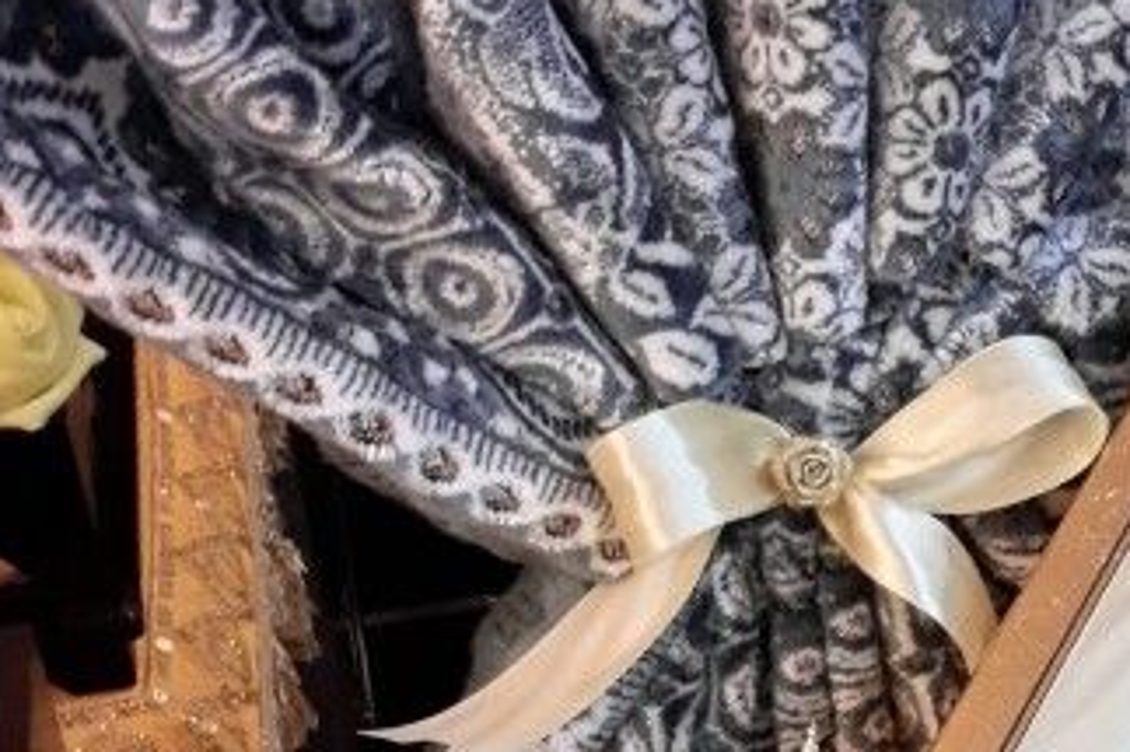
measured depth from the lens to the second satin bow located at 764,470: 784 millimetres
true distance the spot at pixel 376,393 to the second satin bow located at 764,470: 88 millimetres
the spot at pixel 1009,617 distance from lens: 795 millimetres
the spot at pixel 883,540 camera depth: 789 millimetres
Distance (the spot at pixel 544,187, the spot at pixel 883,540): 108 millimetres
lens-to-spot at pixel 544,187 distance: 756 millimetres
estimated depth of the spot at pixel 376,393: 749 millimetres
